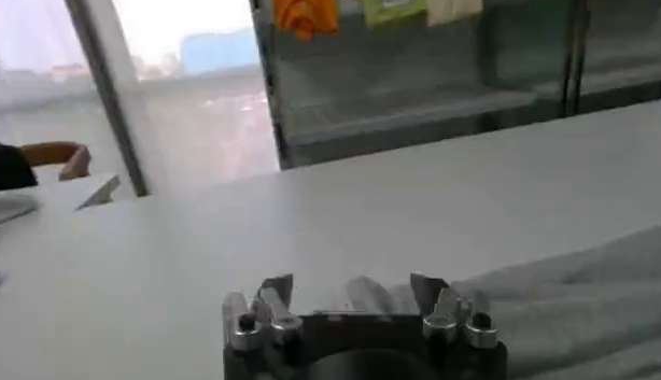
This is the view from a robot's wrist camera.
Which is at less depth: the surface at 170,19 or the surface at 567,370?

the surface at 567,370

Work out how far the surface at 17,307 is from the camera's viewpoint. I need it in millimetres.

340 millimetres

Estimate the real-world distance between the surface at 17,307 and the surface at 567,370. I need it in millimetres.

462 millimetres

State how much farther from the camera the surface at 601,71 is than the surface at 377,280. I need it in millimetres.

1160 millimetres

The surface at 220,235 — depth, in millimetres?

426 millimetres

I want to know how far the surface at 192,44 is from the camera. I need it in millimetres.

1537 millimetres

